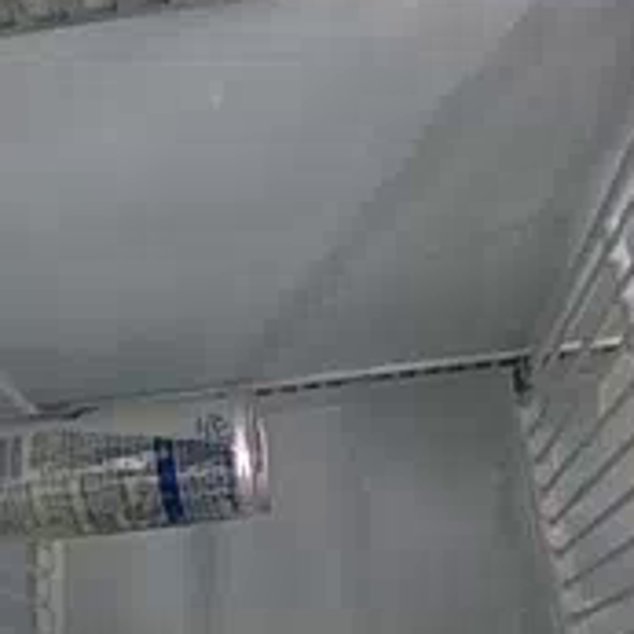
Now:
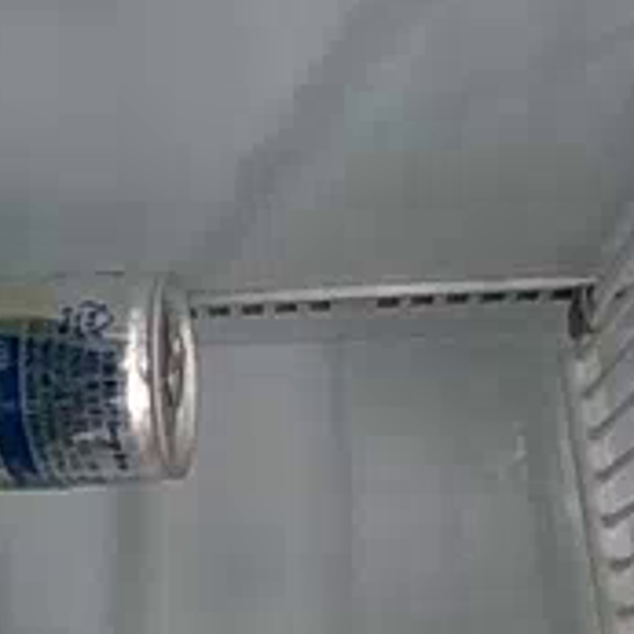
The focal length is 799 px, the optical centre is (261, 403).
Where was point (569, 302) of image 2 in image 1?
[512, 368]
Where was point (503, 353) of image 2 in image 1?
[471, 406]
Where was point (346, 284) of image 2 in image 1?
[352, 368]
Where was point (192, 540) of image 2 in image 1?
[254, 560]
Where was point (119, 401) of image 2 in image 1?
[232, 470]
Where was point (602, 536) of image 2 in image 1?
[549, 533]
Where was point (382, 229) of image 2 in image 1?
[376, 333]
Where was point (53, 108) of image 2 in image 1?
[164, 286]
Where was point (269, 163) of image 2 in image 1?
[299, 303]
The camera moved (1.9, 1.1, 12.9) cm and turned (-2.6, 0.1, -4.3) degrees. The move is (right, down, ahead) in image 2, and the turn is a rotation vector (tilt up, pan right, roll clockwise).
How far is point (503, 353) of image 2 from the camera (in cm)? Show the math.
Same point in image 1: (471, 406)
Lens distortion: small
With the camera's turn undone = (471, 406) rotated by (2.6, -0.1, 4.3) degrees = (470, 385)
Disparity in x = 470 - 503 = -33 px
Pixels from centre = 470 - 261 = 209 px
Depth = (focal length × move right - pixels from centre × move ahead) / disparity = (799 × 1.9 - 209 × 12.9) / (-33) = (1518.1 - 2696.1) / (-33) = -1178 / (-33) = 35.7 cm
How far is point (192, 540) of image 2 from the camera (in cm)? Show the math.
Same point in image 1: (254, 560)
Lens distortion: small
With the camera's turn undone = (254, 560) rotated by (2.6, -0.1, 4.3) degrees = (242, 522)
Disparity in x = 242 - 192 = 50 px
Pixels from centre = 242 - 261 = -19 px
Depth = (focal length × move right - pixels from centre × move ahead) / disparity = (799 × 1.9 - (-19) × 12.9) / 50 = (1518.1 - (-245.1)) / 50 = 1763.2 / 50 = 35.3 cm
